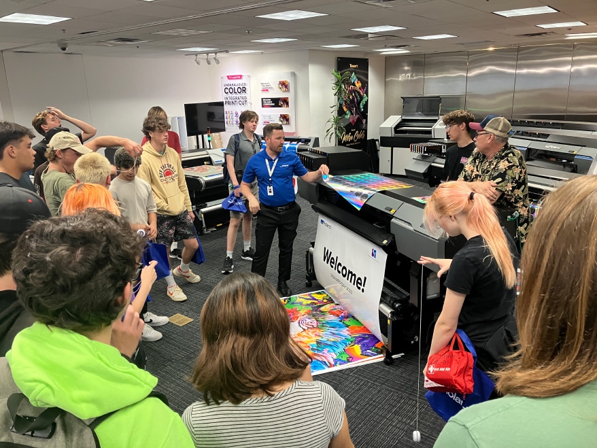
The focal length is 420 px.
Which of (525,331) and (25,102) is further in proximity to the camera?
(25,102)

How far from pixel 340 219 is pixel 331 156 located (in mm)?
779

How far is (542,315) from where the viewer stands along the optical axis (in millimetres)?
649

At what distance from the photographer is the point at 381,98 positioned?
1055 centimetres

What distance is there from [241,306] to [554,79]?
9.42 m

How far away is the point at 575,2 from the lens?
4.33m

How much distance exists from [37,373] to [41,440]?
0.38 feet

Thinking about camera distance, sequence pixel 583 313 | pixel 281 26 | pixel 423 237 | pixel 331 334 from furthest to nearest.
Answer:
1. pixel 281 26
2. pixel 331 334
3. pixel 423 237
4. pixel 583 313

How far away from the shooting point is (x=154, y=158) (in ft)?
12.0

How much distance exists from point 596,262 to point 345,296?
2876 millimetres

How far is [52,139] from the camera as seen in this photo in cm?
283

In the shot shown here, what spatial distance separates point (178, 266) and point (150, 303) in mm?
552

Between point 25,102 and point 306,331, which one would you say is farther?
point 25,102

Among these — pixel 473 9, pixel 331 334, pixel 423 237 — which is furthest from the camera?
pixel 473 9

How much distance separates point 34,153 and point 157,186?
3.57 ft

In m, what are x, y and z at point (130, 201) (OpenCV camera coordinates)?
(-1.30, -0.17, 3.24)

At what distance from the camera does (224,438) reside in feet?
3.67

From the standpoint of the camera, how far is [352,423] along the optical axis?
238 cm

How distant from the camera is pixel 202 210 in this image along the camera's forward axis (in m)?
5.83

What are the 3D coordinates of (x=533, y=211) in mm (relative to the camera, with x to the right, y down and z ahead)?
(2149, -118, 3826)

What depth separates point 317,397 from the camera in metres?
1.16

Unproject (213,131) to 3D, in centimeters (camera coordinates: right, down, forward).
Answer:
(-173, -187, 848)

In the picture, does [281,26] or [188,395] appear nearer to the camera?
[188,395]
